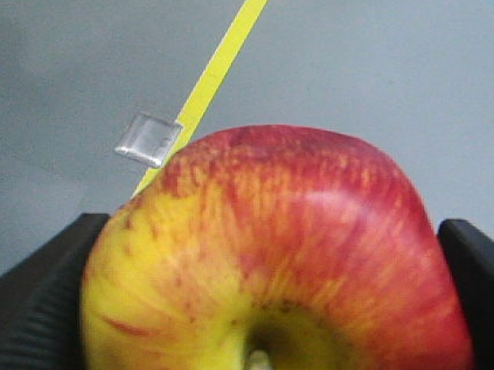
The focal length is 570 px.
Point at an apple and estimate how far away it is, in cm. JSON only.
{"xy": [272, 278], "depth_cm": 9.8}
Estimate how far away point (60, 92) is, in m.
1.400
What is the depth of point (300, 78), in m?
1.352
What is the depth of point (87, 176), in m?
1.269
